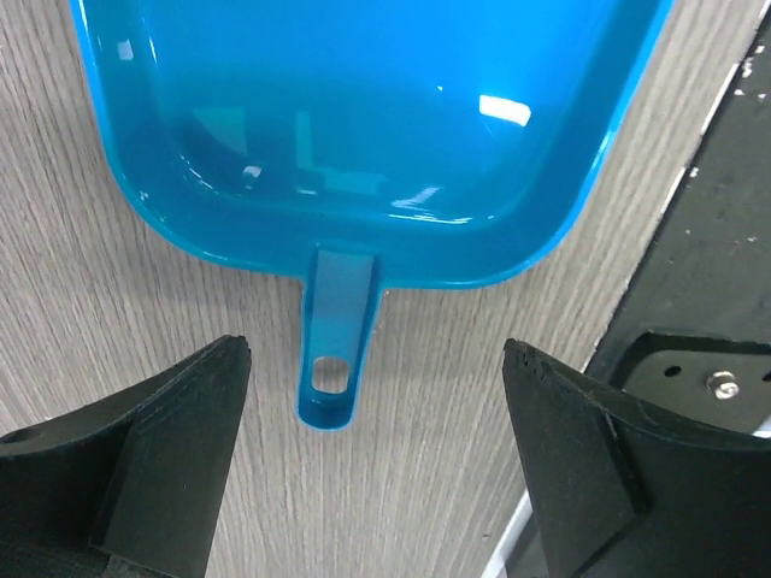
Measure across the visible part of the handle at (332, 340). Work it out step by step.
Physical size: about 2.0 cm
Opposite edges: (302, 337), (366, 344)
Size in the image = sqrt((366 - 302)^2 + (344 - 337)^2) = 64 px
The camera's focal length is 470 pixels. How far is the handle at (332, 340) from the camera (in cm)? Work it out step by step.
Depth = focal length * physical size / size in the image = 470 * 2.0 / 64 = 14.7 cm
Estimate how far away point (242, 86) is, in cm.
11.8
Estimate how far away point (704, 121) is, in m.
0.129
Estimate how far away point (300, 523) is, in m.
0.250
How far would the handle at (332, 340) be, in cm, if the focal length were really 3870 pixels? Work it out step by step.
Depth = focal length * physical size / size in the image = 3870 * 2.0 / 64 = 120.9 cm
